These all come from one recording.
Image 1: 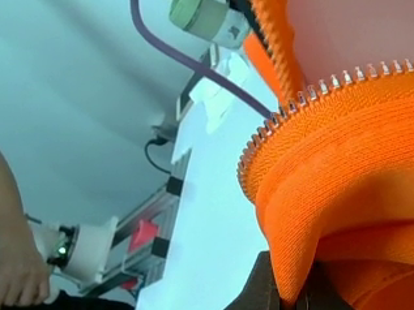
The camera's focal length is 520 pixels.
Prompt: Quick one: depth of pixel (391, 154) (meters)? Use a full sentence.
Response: As far as I can tell, pixel (391, 154) is 0.093 meters from the camera.

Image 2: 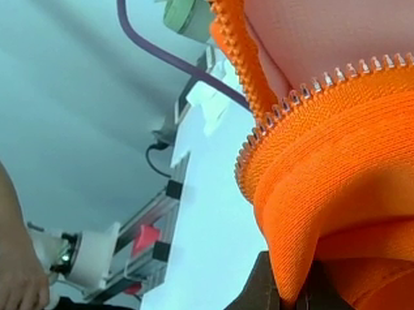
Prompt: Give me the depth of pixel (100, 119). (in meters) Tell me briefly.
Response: Pixel (100, 119) has a depth from the camera of 1.362 meters.

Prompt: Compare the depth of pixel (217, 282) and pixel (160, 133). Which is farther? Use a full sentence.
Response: Of pixel (217, 282) and pixel (160, 133), the more distant from the viewpoint is pixel (160, 133).

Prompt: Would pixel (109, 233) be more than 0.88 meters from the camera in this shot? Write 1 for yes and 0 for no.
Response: 1

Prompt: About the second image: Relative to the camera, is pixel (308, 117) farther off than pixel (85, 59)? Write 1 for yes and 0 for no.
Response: 0

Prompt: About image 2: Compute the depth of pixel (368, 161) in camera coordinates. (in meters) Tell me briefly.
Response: Along the camera's viewing axis, pixel (368, 161) is 0.098 meters out.

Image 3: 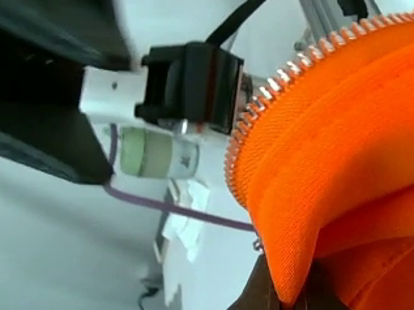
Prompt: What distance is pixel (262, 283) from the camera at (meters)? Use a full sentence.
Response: In this image, the depth of pixel (262, 283) is roughly 0.114 meters.

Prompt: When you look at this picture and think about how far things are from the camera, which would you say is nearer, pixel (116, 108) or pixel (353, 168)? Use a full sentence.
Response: Of pixel (116, 108) and pixel (353, 168), the one in front from the camera's view is pixel (353, 168).

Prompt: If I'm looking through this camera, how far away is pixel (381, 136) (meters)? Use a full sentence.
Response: Seen from the camera, pixel (381, 136) lies at a depth of 0.106 meters.

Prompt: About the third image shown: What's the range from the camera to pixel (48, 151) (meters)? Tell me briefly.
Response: Looking through the camera, pixel (48, 151) is about 0.187 meters away.

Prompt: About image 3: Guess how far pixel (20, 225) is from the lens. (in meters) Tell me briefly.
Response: The range from the camera to pixel (20, 225) is 1.164 meters.

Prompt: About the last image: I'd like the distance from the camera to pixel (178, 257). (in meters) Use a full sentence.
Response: Seen from the camera, pixel (178, 257) lies at a depth of 0.918 meters.

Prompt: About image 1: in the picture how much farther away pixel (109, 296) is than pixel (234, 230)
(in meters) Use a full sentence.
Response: Measured from the camera, pixel (109, 296) sits behind pixel (234, 230) by 0.581 meters.

